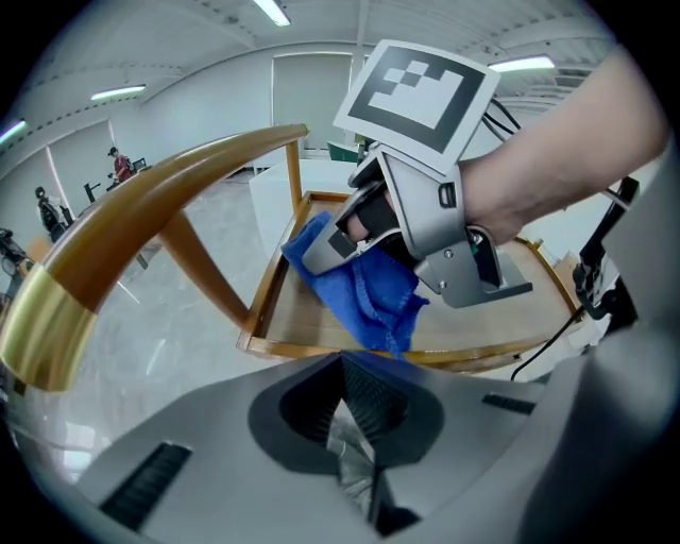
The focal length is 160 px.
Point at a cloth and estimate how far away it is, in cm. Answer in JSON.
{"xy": [361, 286], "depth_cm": 13.8}
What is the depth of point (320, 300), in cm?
16.4
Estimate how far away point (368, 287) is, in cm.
13.8
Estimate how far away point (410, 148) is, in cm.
6.7
